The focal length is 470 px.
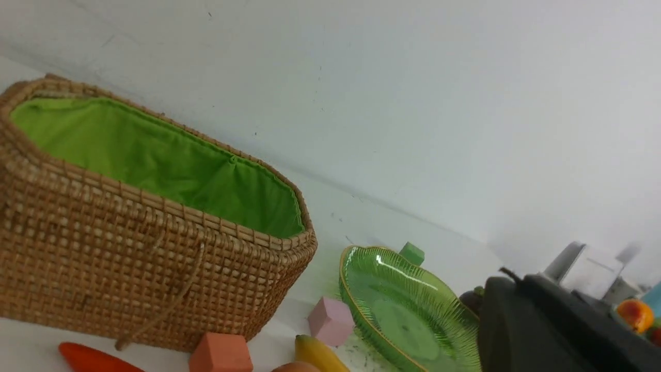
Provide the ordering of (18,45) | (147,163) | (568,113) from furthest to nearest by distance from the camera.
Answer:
1. (568,113)
2. (18,45)
3. (147,163)

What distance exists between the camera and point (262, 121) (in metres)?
0.81

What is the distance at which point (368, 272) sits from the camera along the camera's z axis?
66.1 centimetres

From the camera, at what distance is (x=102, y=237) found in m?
0.30

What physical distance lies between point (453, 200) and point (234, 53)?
0.56 metres

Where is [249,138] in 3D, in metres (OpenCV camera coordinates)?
(-0.148, -0.094, 0.818)

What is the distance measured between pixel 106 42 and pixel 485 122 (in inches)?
26.88

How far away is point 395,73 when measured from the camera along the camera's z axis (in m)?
0.82

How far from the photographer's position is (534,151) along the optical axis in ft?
3.29

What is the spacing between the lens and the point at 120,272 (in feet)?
1.05

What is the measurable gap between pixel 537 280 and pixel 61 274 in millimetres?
305

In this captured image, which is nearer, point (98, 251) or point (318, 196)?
point (98, 251)

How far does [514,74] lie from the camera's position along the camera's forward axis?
88.5 centimetres

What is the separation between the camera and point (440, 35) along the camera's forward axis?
806mm

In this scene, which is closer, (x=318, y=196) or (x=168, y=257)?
(x=168, y=257)

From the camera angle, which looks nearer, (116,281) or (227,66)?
(116,281)

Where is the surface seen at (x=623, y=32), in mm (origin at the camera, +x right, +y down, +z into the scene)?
(554, -306, 897)

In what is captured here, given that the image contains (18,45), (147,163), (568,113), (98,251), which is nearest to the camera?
(98,251)

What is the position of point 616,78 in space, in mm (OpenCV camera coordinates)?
(574, -231, 952)

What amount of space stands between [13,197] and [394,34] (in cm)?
64.1

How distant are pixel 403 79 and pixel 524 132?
314mm

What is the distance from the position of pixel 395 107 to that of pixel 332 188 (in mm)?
194

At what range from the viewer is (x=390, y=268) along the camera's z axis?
2.234ft
